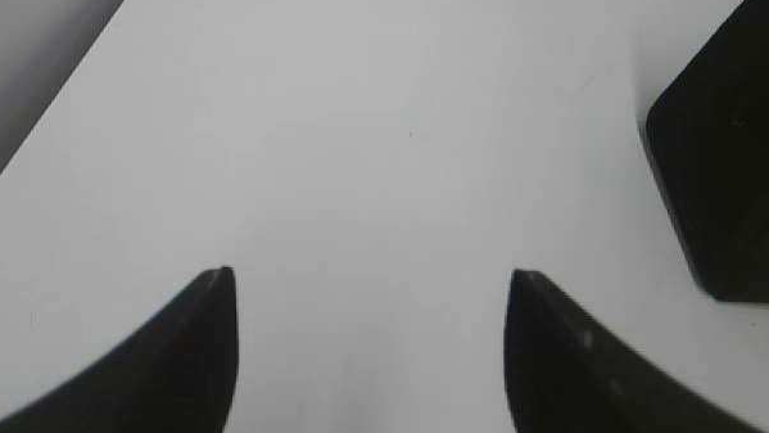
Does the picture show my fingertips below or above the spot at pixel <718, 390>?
above
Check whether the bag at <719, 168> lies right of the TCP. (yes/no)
yes
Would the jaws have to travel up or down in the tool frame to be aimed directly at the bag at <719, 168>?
down
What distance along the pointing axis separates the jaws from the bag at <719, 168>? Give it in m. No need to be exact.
about 0.24 m
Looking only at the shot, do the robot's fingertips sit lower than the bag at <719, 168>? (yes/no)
yes
